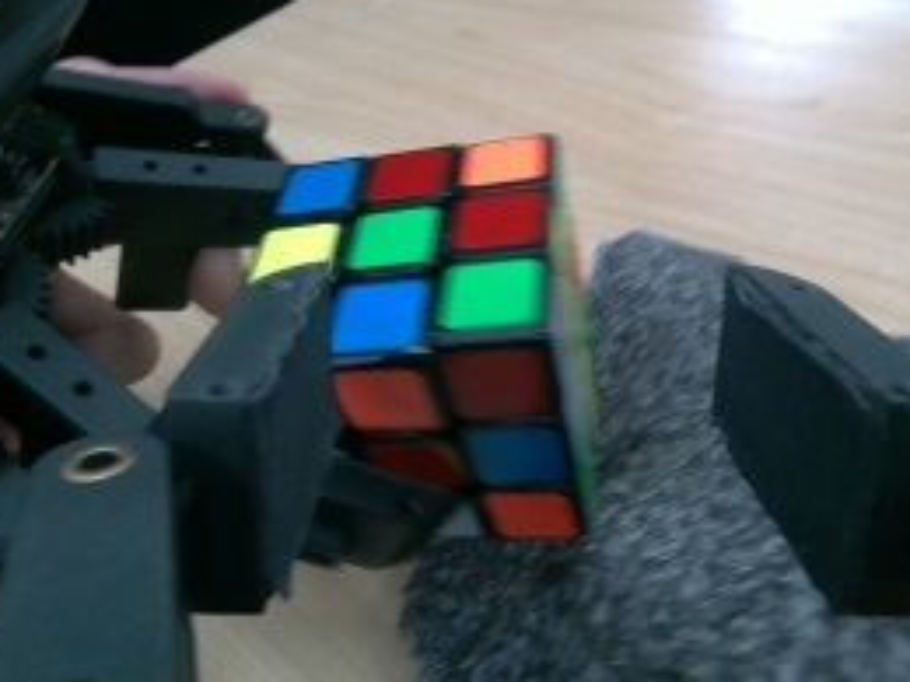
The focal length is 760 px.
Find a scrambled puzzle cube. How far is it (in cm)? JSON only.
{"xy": [435, 229], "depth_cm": 13.2}
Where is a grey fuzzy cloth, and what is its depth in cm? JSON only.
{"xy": [533, 624], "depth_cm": 15.7}
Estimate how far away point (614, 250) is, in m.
0.26
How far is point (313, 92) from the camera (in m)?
0.43
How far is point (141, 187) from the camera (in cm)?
15.7
